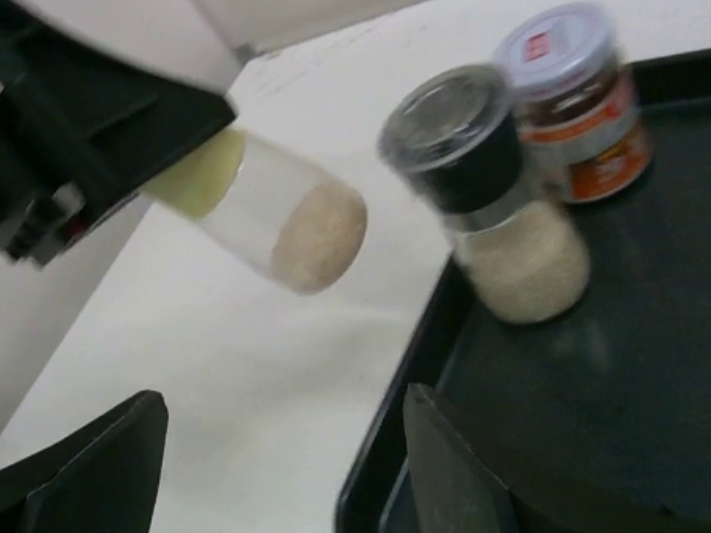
Input: How far does the TCP still need to travel forward to reach the level of the tray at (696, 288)?
Output: To be level with the tray, the gripper must still advance 12.1 centimeters.
Input: What's the sideways correction so the jaws line up with the tray?
Output: The side offset from the fingertips to the tray works out to 19.7 centimeters to the right.
